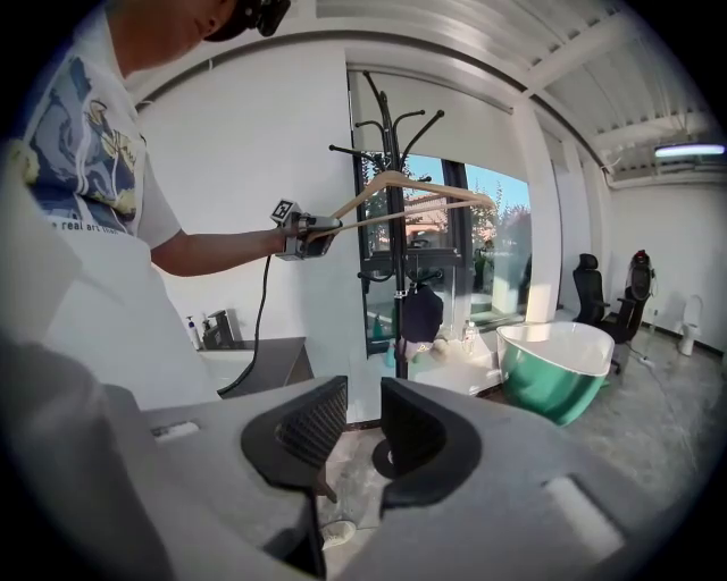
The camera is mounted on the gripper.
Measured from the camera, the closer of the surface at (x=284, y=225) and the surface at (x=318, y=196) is the surface at (x=284, y=225).
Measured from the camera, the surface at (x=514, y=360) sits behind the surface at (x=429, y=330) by 253 millimetres.
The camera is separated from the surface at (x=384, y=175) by 367 millimetres.
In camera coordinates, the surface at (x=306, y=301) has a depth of 764 millimetres.
